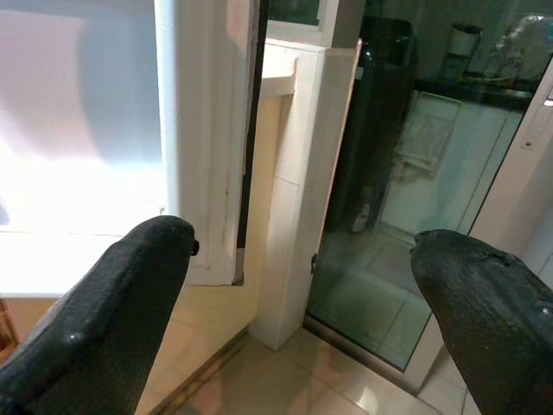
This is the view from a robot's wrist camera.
Say how much deeper the surface at (x=271, y=402) sits than the surface at (x=135, y=380). (Unit: centimetres)
Answer: About 79.6 cm further away.
how much further is the surface at (x=273, y=394) than the surface at (x=147, y=223) from the cam
(Unit: centimetres)
Answer: 79.6 cm behind.
Would you say the surface at (x=435, y=33) lies more than 100 cm from where the camera is?
Answer: no
Estimate depth: the surface at (x=429, y=149). (Unit: centimetres)
Answer: Its depth is about 88.1 cm.
Work out how far the surface at (x=288, y=299) is from the camera's viewpoint. (Unit: centimetres)
Answer: It's 90.6 cm away.
The surface at (x=435, y=33) to the surface at (x=147, y=223), how far? (Unit: centimetres)
Answer: 93.9 cm or so.
How much is the distance from the surface at (x=273, y=394) to the surface at (x=271, y=402)? (Unit: centimetres)
Answer: I'd say 2.1 cm.
